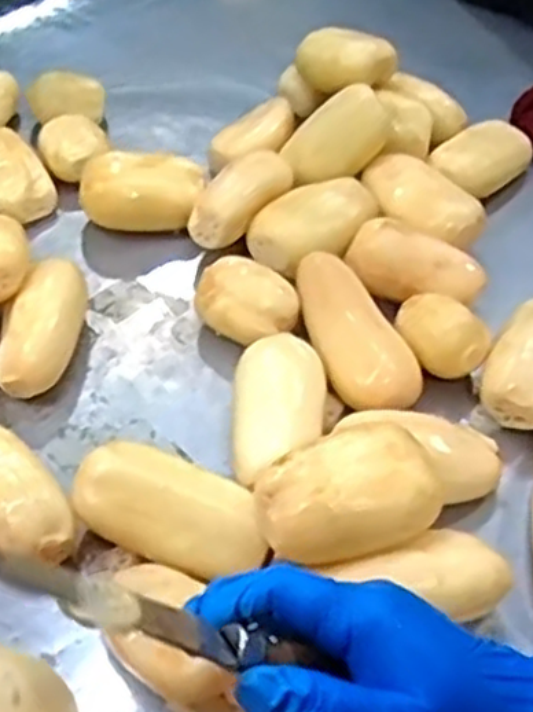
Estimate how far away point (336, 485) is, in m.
0.59
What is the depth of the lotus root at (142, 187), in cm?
91.1
